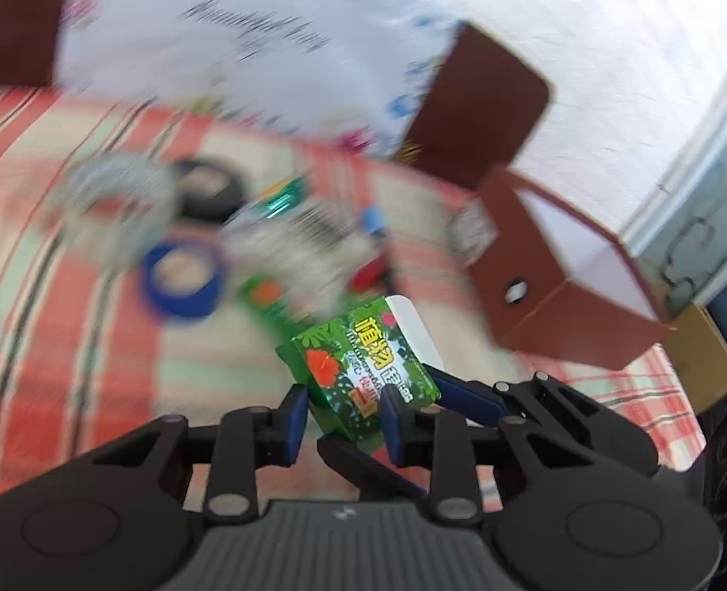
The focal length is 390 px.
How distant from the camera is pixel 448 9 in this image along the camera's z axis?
0.408 meters

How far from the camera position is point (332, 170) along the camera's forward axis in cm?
43.7

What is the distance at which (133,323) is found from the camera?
0.204 meters

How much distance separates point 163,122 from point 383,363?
1.244ft

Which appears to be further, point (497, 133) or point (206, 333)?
point (497, 133)

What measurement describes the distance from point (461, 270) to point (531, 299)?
11.4cm

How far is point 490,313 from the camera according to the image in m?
0.358

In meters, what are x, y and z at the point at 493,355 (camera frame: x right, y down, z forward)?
(0.124, 0.056, 0.350)

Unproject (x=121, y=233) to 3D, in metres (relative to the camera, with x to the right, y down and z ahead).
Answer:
(-0.170, -0.045, 0.232)

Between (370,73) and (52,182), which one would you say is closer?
(52,182)

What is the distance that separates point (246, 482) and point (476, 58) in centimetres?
57.0

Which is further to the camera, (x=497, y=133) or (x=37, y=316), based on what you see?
(x=497, y=133)

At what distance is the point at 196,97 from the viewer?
425mm

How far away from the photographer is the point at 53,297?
0.184m

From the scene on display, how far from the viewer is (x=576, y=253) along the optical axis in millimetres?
533

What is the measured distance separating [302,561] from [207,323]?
8.10 inches

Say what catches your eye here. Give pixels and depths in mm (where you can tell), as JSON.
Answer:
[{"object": "red plaid tablecloth", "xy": [41, 292], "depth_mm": 181}, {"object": "blue tape roll", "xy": [184, 282], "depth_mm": 244}, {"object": "black ring", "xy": [210, 188]}, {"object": "open brown box", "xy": [570, 276]}]

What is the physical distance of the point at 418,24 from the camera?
0.411m
